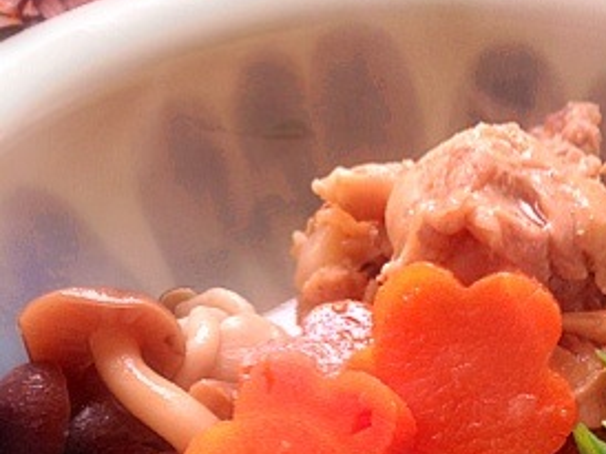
**Question:** Looking at this picture, how long is the mushroom cap located at <93, 313>, in metres? Leave out the unit.
**Answer:** 0.024

**Question:** Could you estimate how far the flower-shaped carrot located at <469, 377> is from the camera, in metres? Leave out the unit.
**Answer:** 0.270

**Question:** Length of the straight line joining the mushroom cap located at <93, 313> and the brown mushroom located at <118, 353>, in metres? Leave out the unit.
**Answer:** 0.008

